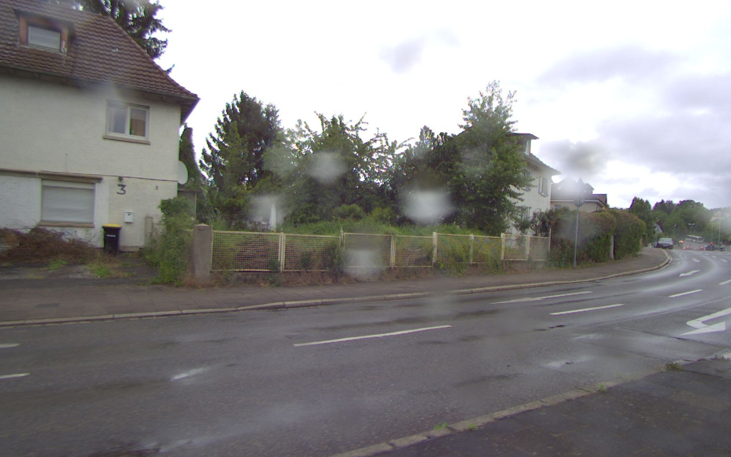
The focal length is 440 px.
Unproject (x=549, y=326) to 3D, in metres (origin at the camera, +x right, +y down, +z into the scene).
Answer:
(3.25, 1.66, 7.80)

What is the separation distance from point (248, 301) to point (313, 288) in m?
2.11

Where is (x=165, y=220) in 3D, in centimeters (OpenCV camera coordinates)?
(-600, -21, 1294)

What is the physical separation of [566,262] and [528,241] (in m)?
2.01

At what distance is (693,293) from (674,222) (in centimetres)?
81

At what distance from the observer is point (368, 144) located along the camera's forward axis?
109 ft

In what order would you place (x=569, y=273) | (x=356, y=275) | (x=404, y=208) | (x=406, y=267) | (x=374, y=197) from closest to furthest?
(x=356, y=275) < (x=406, y=267) < (x=569, y=273) < (x=404, y=208) < (x=374, y=197)

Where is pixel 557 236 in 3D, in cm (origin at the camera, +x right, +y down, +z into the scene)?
(887, 38, 2041)

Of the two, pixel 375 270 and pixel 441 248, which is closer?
pixel 375 270

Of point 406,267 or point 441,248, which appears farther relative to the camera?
point 441,248

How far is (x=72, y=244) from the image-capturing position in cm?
1419

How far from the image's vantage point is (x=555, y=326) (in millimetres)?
7766

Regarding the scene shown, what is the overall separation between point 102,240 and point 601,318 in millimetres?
15061

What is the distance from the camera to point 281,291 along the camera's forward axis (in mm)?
10256

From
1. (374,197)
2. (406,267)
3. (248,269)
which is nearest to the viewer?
(248,269)

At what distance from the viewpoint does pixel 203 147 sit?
46.9 m

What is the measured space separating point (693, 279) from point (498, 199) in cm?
1665

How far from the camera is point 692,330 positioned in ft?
16.7

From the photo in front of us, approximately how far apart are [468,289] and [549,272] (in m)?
6.31

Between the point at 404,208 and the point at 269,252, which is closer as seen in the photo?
the point at 269,252

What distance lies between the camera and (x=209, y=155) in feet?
154

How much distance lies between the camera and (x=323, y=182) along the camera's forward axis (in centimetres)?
2943

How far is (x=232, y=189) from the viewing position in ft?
48.9
